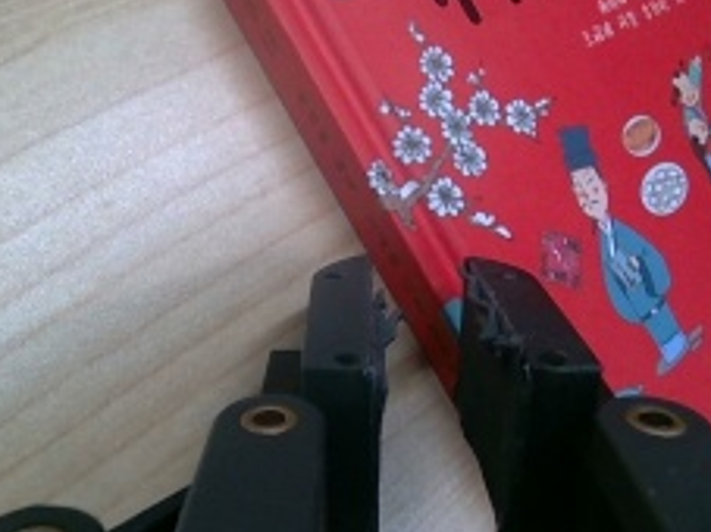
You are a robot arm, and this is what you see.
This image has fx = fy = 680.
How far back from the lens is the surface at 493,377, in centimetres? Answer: Looks like 8.1 centimetres.
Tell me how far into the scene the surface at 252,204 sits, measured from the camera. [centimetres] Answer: I'd estimate 11.1 centimetres.
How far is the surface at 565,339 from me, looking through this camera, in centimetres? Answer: The camera is 7.7 centimetres from the surface at 565,339.
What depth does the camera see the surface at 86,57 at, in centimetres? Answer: 10.4 centimetres, roughly.
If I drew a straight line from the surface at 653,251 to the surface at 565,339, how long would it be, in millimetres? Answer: They're about 65 millimetres apart.
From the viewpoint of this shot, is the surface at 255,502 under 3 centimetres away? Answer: no
